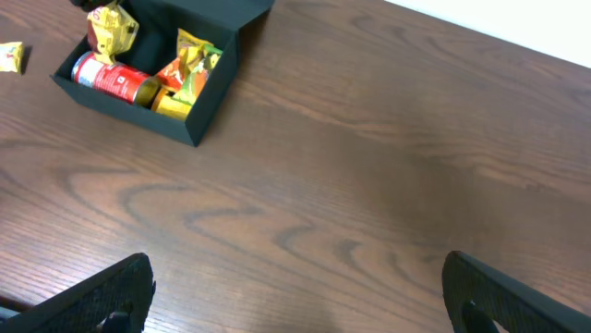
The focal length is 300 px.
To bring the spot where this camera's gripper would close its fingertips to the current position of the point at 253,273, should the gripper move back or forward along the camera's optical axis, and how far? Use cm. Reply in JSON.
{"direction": "forward", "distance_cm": 32.5}

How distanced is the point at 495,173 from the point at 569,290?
0.682ft

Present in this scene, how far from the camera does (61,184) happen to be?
1.405 feet

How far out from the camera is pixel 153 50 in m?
0.526

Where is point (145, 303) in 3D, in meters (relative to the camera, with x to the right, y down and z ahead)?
(-0.047, 0.044, 0.095)

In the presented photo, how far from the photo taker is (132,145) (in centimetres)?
46.2

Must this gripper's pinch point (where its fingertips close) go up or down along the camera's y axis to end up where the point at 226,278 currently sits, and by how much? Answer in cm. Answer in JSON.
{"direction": "down", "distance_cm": 12.2}

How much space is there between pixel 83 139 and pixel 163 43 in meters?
0.215

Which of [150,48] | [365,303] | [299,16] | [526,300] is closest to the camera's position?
[526,300]

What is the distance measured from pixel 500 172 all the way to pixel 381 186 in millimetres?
230

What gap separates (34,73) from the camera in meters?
0.484

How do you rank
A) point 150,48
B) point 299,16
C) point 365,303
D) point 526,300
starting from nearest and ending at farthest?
1. point 526,300
2. point 365,303
3. point 150,48
4. point 299,16

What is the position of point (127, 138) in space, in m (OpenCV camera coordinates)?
(-0.258, -0.042, 0.466)

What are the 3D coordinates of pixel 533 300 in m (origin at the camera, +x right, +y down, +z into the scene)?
(0.051, 0.029, 0.063)

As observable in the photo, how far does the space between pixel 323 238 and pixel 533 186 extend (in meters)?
0.401

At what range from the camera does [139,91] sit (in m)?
0.429

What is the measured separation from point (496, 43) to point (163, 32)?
0.689 metres

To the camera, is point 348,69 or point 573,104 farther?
point 573,104

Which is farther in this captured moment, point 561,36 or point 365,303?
point 561,36

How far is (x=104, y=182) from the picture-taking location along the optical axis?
1.434ft

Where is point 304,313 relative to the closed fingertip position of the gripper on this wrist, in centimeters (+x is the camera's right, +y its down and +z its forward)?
(1.6, 16.9, 31.6)

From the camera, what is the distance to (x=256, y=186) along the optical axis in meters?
0.466

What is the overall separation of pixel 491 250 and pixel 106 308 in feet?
1.821

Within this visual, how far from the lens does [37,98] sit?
1.539ft

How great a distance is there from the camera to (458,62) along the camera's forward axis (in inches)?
24.33

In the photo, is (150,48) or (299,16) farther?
(299,16)

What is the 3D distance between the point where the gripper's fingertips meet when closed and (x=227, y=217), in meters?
0.363
